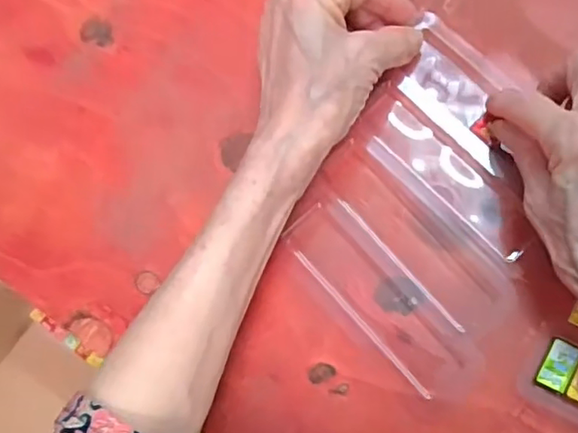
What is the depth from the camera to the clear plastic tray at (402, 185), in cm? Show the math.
Opposite edges: (505, 79), (349, 331)
True span parallel to the image plane ~ 16.8 cm
Span in the image = sqrt((505 - 349)**2 + (331 - 79)**2) = 296 px
Focal length ~ 580 px
Distance from the camera = focal length * true span / span in the image = 580 * 16.8 / 296 = 32.9 cm
